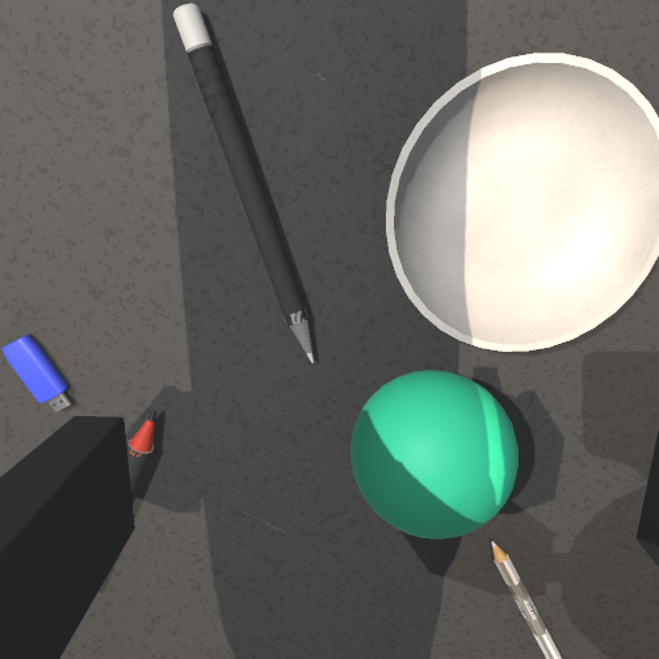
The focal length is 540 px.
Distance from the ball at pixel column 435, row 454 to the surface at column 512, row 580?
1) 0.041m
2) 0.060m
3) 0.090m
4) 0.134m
4
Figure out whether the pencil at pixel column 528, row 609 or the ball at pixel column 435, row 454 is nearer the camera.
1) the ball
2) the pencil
1
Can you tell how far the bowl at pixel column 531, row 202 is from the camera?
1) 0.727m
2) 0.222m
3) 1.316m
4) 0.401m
2
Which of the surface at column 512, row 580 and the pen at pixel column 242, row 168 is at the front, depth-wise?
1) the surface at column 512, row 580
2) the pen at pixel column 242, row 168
2
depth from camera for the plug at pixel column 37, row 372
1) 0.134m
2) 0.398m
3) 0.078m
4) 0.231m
4
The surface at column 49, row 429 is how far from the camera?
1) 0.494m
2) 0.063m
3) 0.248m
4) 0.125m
3
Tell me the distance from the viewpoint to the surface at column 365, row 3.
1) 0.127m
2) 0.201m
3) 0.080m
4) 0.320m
2
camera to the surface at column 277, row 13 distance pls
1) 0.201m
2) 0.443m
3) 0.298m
1
